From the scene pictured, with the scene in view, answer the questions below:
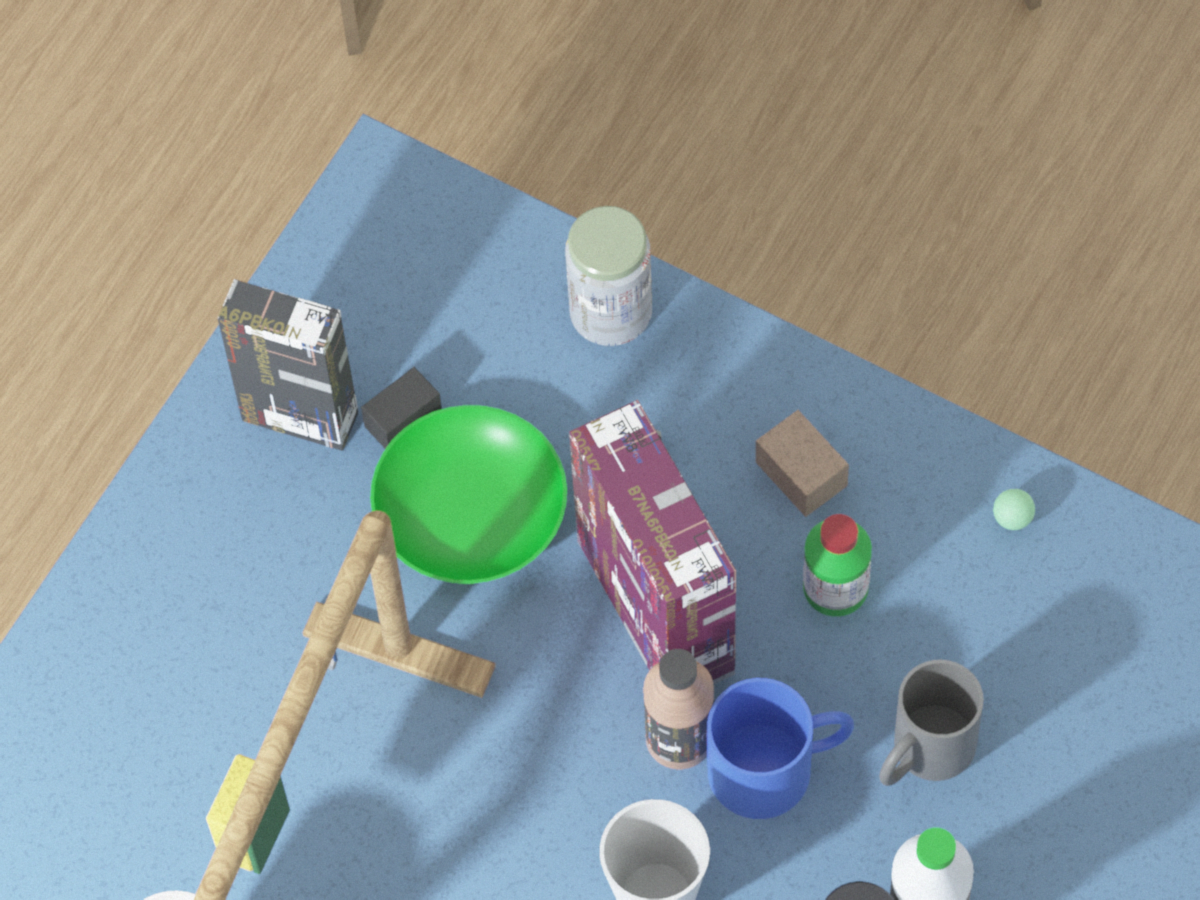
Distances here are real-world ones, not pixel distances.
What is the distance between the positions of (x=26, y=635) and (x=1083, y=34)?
1477 millimetres

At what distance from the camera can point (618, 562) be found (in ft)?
10.822

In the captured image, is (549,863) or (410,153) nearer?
(549,863)

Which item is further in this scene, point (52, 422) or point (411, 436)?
point (52, 422)

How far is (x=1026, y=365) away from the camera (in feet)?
13.682

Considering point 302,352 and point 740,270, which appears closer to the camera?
point 302,352

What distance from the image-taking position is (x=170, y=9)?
438.1 centimetres

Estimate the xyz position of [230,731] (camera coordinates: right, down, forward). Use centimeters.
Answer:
(-30.4, 23.1, 337.3)

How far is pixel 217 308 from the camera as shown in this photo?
422.3 cm

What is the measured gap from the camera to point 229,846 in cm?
304.6

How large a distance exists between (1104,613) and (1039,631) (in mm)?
57

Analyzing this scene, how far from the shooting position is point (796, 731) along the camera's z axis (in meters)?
3.331

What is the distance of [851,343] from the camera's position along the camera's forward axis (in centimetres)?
418.6

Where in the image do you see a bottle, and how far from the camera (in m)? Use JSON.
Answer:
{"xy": [837, 566], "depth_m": 3.327}

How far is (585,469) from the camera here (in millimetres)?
3254

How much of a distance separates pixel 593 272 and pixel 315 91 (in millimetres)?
1003

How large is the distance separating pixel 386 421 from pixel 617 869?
444 millimetres

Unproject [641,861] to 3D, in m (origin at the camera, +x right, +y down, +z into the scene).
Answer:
(0.033, 0.331, 3.300)
